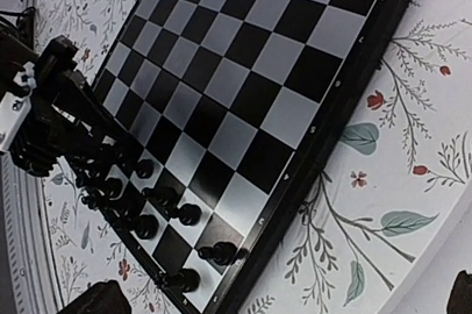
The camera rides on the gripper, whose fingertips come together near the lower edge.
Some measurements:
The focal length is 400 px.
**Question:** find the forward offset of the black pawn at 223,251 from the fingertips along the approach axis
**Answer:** Estimated 11.3 centimeters.

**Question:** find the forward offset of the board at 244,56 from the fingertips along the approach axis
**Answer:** Estimated 21.2 centimeters.

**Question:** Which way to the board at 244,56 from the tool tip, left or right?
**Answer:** Left, as far as I can tell.

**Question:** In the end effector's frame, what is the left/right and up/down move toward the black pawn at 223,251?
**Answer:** The gripper should go 3.7 centimeters left and 10.0 centimeters down.

